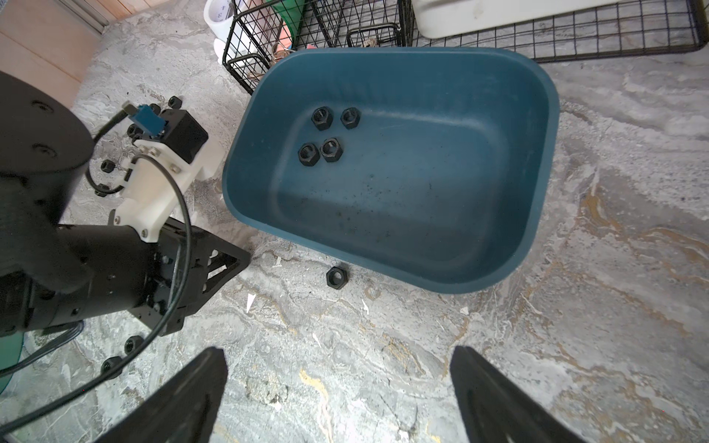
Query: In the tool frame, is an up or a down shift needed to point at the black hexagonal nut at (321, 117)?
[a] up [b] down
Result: [a]
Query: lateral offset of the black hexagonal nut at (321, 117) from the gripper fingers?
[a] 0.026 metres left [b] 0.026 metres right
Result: [a]
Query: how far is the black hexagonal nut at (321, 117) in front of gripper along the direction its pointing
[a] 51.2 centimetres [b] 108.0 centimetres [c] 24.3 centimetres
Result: [c]
